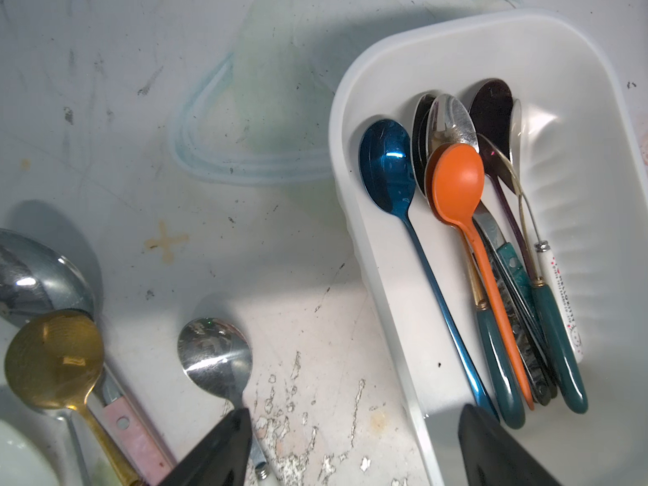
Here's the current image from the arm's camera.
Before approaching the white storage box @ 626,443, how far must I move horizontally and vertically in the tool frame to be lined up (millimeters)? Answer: It's 162 millimeters to the right and 83 millimeters down.
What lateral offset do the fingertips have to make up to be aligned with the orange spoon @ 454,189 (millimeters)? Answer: 60 millimeters to the right.
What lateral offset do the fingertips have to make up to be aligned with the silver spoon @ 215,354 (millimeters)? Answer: 76 millimeters to the left.
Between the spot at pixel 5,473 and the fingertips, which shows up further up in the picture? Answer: In the picture, the fingertips appear further up.
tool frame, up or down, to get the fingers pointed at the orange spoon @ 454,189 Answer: In the gripper frame, the vertical direction toward the orange spoon @ 454,189 is up.
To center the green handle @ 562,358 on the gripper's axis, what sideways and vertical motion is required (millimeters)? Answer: To center the green handle @ 562,358 on the tool axis, the gripper moves 135 millimeters to the right and 53 millimeters down.
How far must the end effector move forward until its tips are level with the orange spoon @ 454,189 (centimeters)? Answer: Approximately 10.8 centimeters.
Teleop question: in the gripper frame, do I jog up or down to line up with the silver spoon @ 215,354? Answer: For pointing at the silver spoon @ 215,354, the required vertical shift in gripper coordinates is down.
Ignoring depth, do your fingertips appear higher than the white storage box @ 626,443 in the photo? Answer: Yes.
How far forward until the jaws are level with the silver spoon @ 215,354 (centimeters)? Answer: 5.0 centimeters or so.
